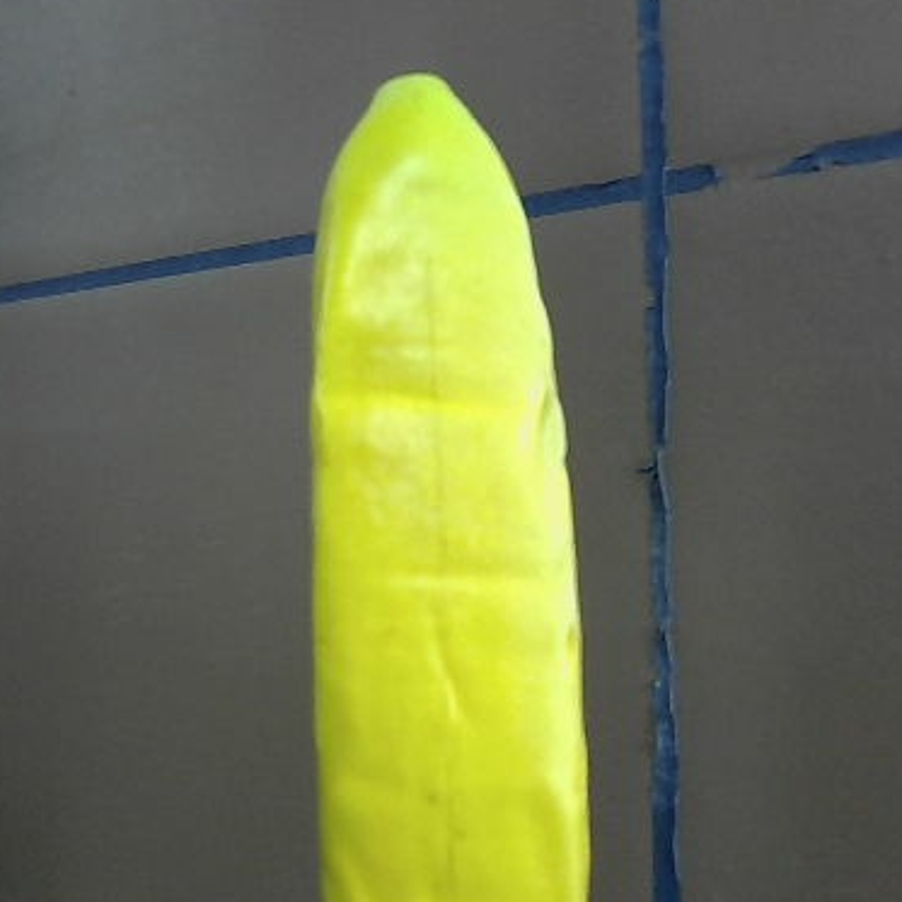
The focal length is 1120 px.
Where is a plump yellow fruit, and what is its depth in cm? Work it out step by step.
Pixel: (443, 550)
Edge pixels: (315, 549), (571, 538)
Size in the image = √((571 − 315)² + (549 − 538)²) = 256 px
True size ≈ 2.9 cm
Distance from the camera = focal length × true size ÷ size in the image = 1120 × 2.9 ÷ 256 = 12.7 cm
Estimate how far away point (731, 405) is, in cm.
41.1
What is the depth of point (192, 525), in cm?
53.6
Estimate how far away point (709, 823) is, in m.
0.394
